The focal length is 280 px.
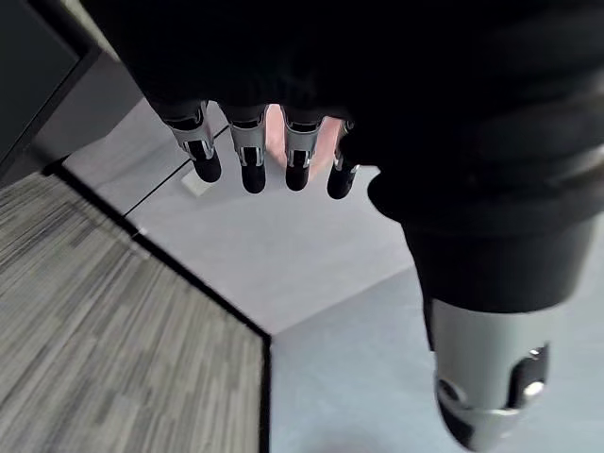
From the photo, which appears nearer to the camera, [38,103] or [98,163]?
[38,103]

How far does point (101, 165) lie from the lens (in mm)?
892

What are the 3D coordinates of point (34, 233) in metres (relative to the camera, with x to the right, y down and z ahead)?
(-0.761, -0.004, 0.784)

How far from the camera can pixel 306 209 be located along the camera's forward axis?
1.03 meters

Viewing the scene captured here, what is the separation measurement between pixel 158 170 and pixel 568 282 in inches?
40.64

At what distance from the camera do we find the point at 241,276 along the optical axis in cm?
115.1

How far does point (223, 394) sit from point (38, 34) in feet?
3.47

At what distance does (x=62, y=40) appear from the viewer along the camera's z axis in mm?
350

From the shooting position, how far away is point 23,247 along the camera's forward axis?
0.74 m

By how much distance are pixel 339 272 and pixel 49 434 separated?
94.0 cm

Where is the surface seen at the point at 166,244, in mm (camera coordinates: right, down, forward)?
(-525, 36, 1046)

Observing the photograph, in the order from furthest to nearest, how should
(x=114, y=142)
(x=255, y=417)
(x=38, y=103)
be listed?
(x=255, y=417)
(x=114, y=142)
(x=38, y=103)

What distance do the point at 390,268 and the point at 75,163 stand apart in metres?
1.17

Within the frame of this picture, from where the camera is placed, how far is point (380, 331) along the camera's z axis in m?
1.12

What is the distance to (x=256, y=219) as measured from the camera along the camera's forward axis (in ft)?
3.38

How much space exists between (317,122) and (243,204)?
907 mm

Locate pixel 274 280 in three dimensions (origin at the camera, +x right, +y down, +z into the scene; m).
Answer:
(-0.147, 0.190, 1.180)

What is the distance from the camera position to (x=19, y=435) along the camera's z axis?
54.6cm

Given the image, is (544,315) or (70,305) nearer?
(544,315)

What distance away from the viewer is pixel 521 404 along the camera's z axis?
0.313ft

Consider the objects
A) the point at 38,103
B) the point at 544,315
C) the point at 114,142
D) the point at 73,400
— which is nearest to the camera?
the point at 544,315

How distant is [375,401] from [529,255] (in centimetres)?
102.4

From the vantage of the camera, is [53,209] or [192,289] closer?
[53,209]
